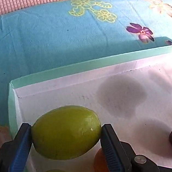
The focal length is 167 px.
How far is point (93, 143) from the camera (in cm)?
10.7
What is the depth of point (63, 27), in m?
0.23
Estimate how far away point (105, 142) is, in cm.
9.9
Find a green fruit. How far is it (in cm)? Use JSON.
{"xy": [66, 132], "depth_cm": 10.1}
